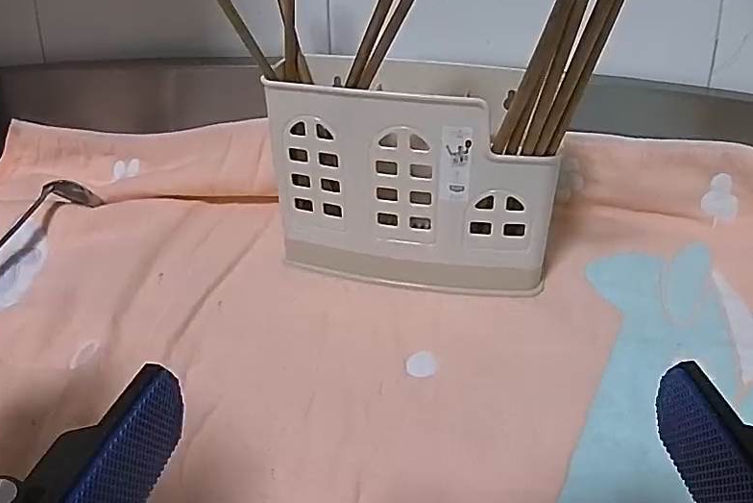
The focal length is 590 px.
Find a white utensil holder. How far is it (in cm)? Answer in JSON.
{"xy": [393, 180], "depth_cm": 37.4}
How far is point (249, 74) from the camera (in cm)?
48.5
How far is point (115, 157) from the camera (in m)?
0.533
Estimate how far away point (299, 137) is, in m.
0.377
